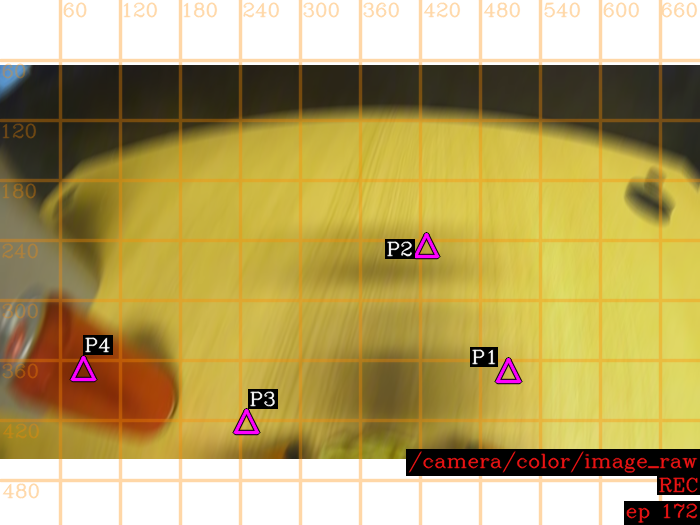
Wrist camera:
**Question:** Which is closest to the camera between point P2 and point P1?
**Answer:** Point P1

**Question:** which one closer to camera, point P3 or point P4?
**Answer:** Point P4

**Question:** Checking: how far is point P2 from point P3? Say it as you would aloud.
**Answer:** Eighteen centimetres

